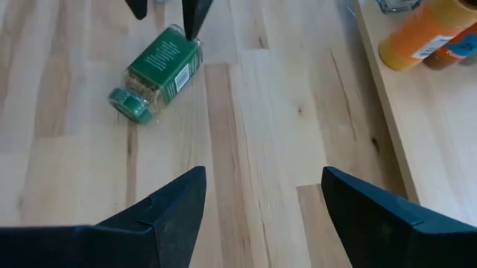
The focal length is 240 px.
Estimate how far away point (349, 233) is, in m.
0.083
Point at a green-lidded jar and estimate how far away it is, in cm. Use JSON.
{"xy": [161, 70], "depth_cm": 23.5}
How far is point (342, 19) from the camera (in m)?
0.353
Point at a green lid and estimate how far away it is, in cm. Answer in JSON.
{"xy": [128, 101], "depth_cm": 22.4}
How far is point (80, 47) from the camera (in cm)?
27.7
